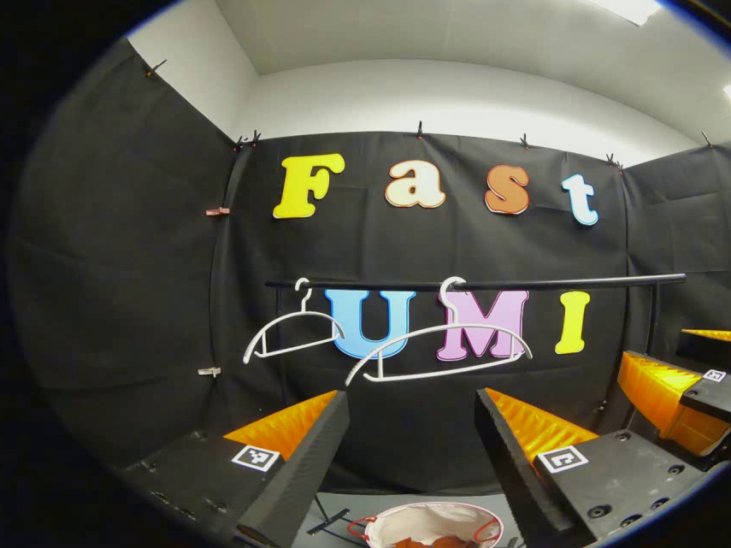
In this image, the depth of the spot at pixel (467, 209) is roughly 100 cm.
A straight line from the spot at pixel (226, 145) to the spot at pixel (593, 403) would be 228 cm long.
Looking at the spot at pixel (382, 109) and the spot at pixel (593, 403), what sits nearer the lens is the spot at pixel (593, 403).
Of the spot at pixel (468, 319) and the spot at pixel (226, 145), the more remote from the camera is the spot at pixel (226, 145).
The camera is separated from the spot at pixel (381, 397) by 95 cm.
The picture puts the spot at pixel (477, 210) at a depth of 100 cm.
